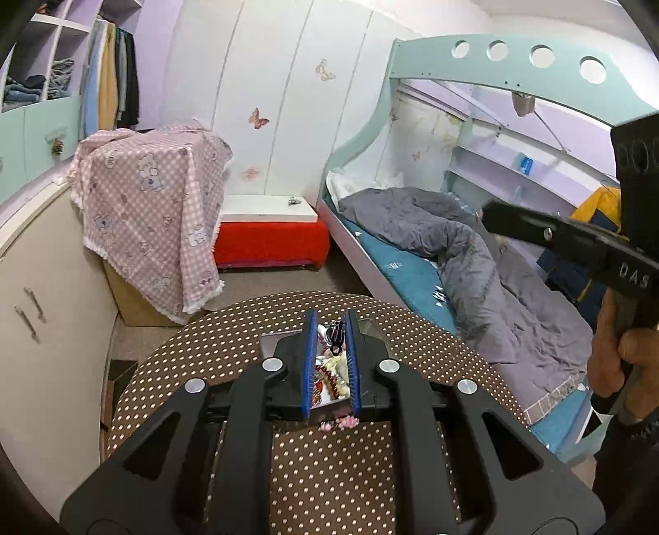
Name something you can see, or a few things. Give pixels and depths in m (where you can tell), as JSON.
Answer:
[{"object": "cream cabinet", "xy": [45, 296]}, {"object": "pink checked cloth", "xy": [148, 206], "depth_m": 0.690}, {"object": "grey quilt", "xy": [461, 255], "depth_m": 1.019}, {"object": "red box", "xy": [267, 243], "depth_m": 1.406}, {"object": "dotted round table", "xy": [197, 354], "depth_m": 0.273}]

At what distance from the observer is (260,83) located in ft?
3.888

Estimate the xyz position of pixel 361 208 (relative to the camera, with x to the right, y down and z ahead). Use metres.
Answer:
(0.172, -0.264, 1.425)

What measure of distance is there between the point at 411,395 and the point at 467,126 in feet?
7.696

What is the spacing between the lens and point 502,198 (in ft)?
4.968

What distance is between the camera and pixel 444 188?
2097 millimetres

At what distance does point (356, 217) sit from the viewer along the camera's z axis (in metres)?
1.395

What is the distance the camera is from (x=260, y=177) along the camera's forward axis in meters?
1.525

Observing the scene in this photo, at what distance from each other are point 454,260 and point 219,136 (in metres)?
1.324

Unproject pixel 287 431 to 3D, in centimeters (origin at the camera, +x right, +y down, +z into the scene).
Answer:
(-4.7, 19.0, 22.2)

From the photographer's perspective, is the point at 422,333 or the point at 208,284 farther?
the point at 208,284

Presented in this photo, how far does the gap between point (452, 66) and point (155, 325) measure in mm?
1911

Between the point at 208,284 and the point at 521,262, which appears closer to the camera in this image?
the point at 208,284

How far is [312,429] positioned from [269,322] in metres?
0.168

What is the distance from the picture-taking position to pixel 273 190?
1608 mm

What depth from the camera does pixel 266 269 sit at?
1570mm

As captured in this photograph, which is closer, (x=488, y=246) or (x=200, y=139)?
(x=200, y=139)

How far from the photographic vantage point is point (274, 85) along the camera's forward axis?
1222 mm
